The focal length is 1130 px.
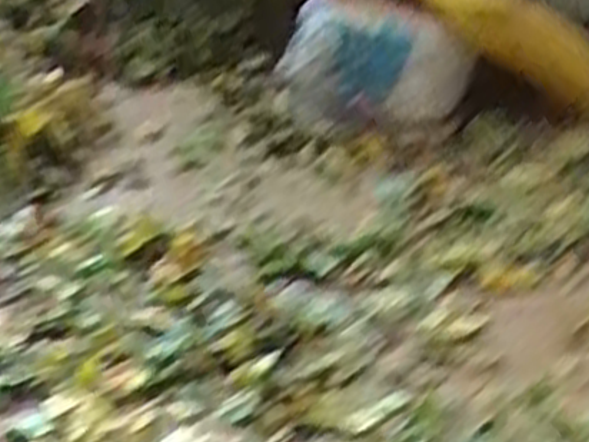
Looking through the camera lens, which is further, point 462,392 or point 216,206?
point 216,206

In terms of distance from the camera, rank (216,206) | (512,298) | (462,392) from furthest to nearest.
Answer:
1. (216,206)
2. (512,298)
3. (462,392)

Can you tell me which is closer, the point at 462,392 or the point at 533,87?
the point at 462,392

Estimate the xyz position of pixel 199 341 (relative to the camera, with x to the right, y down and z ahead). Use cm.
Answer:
(-10.9, 13.8, 129.2)

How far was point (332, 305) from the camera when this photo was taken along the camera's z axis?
1.353m

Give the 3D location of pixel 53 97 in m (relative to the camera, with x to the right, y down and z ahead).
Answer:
(-0.372, -0.189, 1.742)

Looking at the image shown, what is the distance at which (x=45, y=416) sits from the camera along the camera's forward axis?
1197 mm

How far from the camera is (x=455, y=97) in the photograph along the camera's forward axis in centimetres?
168.6

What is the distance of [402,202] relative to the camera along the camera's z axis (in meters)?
1.558

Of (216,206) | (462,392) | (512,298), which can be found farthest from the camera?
(216,206)

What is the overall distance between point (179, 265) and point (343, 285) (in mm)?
209

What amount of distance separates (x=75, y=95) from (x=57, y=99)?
0.097 feet

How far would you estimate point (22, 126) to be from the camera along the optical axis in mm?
1653

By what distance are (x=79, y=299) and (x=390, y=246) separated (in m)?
0.401

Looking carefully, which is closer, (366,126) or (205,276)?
(205,276)

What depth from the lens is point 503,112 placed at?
169.0 centimetres

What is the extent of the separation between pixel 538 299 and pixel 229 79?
0.675 metres

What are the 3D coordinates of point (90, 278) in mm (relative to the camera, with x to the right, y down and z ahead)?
(-253, 71, 1399)

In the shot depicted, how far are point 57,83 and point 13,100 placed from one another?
0.098m

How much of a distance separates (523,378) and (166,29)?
38.78 inches

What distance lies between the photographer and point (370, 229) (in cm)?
149.6

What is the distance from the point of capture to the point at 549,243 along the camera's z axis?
1478 mm

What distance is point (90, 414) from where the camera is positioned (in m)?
1.189
